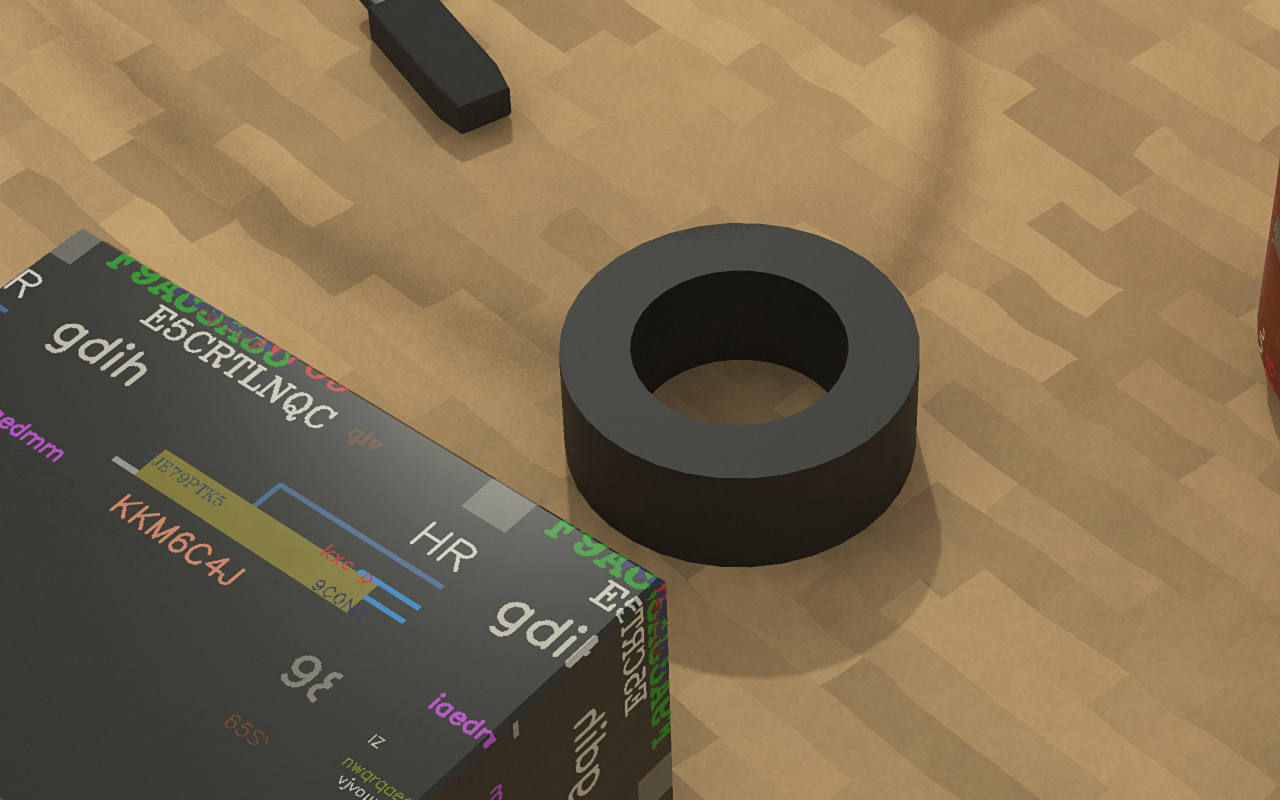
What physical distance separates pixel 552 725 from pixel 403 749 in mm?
20

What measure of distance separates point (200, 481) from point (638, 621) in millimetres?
58

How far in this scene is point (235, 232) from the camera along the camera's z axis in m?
0.554

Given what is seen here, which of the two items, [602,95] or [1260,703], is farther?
[602,95]

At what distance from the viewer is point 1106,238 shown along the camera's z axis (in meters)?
0.547

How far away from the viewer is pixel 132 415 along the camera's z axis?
43.7 centimetres

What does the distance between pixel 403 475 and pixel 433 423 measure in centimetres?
9.5

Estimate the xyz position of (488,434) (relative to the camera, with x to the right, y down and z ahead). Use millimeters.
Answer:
(-23, 5, 521)

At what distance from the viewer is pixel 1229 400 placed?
522 millimetres

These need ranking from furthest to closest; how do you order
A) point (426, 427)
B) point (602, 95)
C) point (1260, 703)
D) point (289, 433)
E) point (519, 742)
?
point (602, 95) → point (426, 427) → point (1260, 703) → point (289, 433) → point (519, 742)

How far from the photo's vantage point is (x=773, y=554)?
0.500 metres

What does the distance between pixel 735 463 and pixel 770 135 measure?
93mm

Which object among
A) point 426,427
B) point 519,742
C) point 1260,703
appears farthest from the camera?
point 426,427

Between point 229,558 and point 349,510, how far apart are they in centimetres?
1.6

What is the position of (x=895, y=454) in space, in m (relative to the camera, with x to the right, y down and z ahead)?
(0.037, 0.008, 0.502)

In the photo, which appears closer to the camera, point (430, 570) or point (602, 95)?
point (430, 570)

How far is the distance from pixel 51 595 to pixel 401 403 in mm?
118

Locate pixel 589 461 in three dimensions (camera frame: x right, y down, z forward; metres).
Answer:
(-0.007, 0.009, 0.502)

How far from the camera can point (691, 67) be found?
579 millimetres

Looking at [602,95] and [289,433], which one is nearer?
[289,433]

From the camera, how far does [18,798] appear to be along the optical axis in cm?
39.5

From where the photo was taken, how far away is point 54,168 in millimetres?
565

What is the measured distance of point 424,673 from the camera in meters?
0.406
